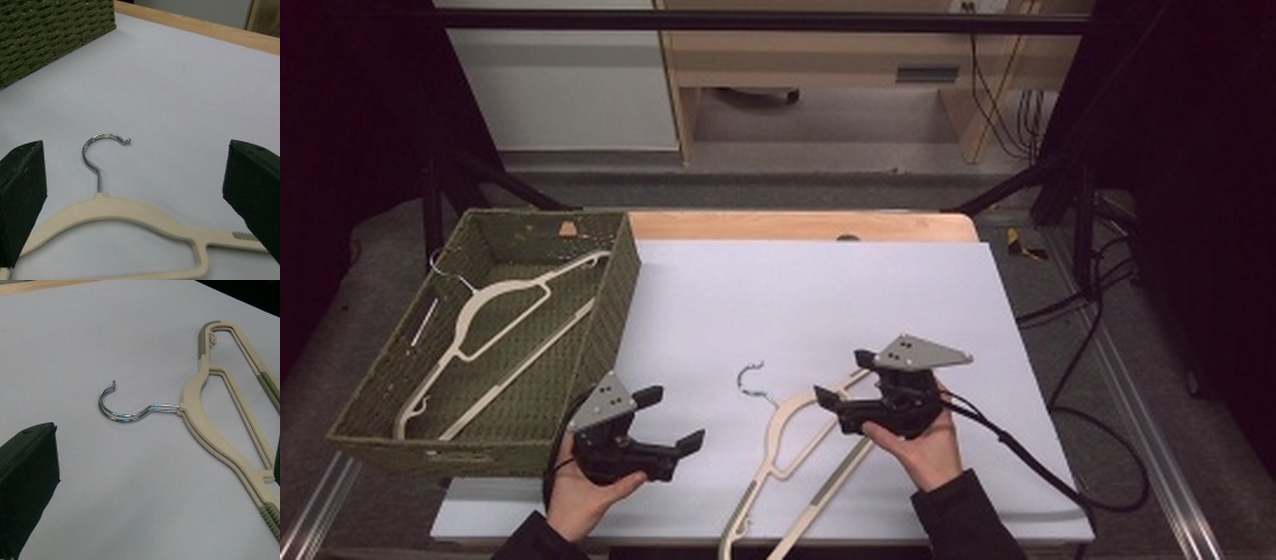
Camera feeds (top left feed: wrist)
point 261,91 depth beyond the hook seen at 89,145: 5.1 centimeters
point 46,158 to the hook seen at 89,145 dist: 4.8 centimeters
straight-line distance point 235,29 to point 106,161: 37.6 centimeters
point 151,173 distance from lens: 24.7 centimeters
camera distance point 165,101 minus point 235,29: -15.9 centimeters
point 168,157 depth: 26.0 centimeters
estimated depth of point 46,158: 26.4 centimeters
